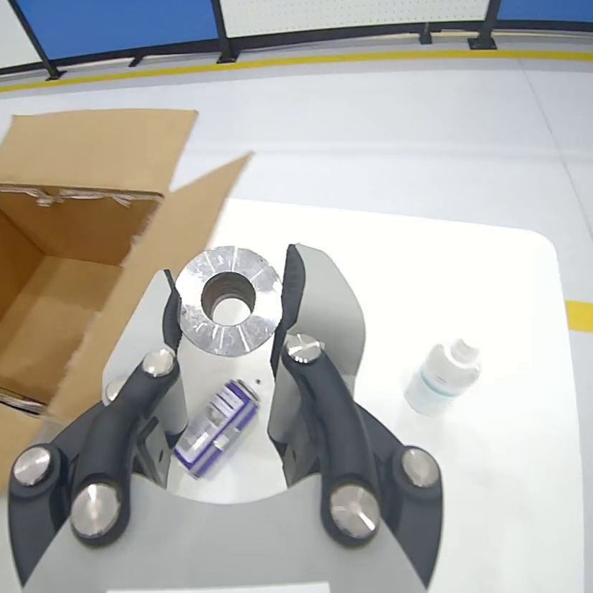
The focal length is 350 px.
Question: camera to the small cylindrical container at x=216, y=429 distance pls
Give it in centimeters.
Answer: 33.0 cm.

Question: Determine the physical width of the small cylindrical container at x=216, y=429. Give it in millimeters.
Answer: 44 mm.

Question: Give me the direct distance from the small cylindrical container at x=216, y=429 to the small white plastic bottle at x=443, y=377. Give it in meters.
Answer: 0.205 m.

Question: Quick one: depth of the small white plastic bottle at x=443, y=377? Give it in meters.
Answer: 0.281 m.

